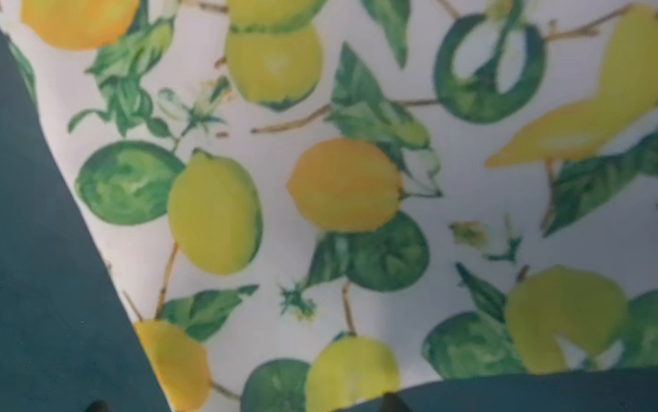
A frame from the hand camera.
Between point (593,236) and point (46,12), the greater distance from the camera belongs to point (593,236).
Between point (163,87) and point (565,306), the greater distance from the camera belongs to point (565,306).
Between point (43,72) and point (28,371), the greater distance from the camera belongs to point (28,371).
